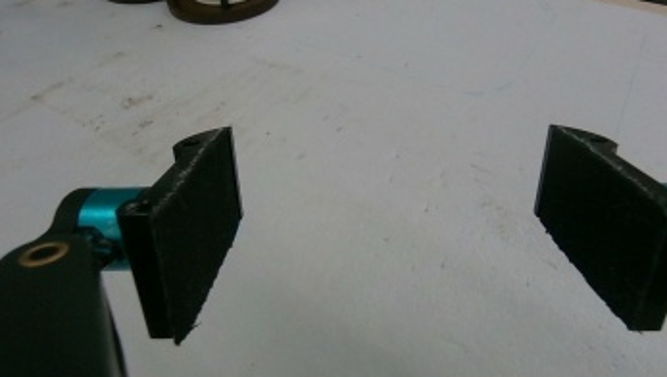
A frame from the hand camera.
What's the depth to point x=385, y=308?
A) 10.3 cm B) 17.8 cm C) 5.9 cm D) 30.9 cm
B
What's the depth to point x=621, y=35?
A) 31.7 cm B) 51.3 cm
A
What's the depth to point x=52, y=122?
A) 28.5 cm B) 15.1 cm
A
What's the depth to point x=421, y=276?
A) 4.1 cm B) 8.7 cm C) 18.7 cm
C
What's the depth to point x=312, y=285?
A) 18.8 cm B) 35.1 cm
A
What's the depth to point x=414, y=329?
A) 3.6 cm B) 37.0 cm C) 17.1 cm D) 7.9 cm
C
